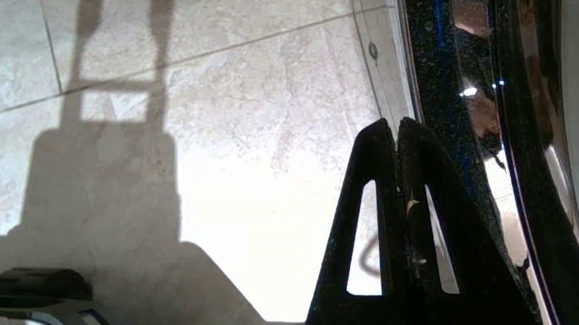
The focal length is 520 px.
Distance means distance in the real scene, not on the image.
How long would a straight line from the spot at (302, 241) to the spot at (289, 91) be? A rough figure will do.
18 centimetres

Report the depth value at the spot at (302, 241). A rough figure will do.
61 centimetres

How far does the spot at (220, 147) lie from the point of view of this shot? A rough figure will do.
63 centimetres

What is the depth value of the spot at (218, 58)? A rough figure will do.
63 centimetres

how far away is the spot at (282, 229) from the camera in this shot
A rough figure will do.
61 centimetres

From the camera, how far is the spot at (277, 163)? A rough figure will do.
62 centimetres

